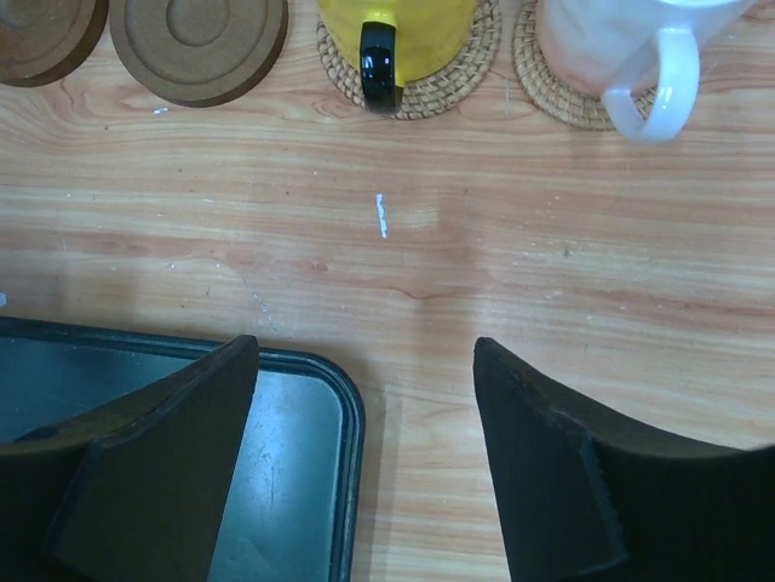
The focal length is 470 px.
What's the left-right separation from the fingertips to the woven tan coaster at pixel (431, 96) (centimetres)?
3.4 cm to the right

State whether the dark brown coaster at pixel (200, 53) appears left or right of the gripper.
left

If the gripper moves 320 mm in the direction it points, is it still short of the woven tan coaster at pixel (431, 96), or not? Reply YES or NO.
NO

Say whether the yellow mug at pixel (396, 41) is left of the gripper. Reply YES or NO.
NO

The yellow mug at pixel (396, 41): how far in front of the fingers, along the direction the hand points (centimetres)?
approximately 14.0 cm

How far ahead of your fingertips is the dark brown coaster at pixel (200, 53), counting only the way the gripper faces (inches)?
approximately 8.2 in

